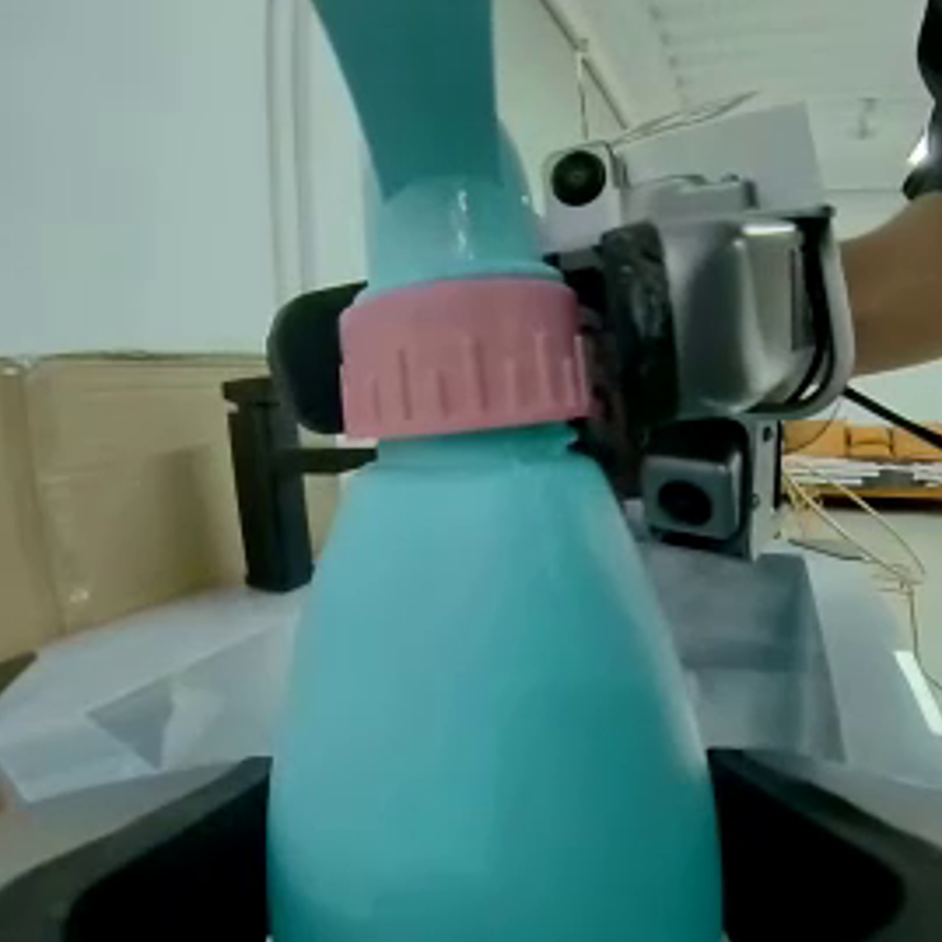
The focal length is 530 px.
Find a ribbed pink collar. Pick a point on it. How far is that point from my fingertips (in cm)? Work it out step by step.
Where the fingertips would meet: pixel (530, 740), depth ≈ 11.0 cm
Ribbed pink collar: pixel (463, 362), depth ≈ 7.2 cm
Ahead = object depth - fingertip depth = 7.2 - 11.0 = -3.8 cm
Right of the fingertips ≈ -1.2 cm
Down from the fingertips ≈ -7.2 cm
Straight-line distance = √(ahead² + right² + down²) = √((-3.8)² + (-1.2)² + (-7.2)²) = 8.2 cm
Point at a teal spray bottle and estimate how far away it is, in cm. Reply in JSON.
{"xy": [492, 803], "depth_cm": 6.3}
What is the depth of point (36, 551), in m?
0.31
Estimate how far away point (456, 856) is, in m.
0.06
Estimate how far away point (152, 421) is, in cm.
39.4
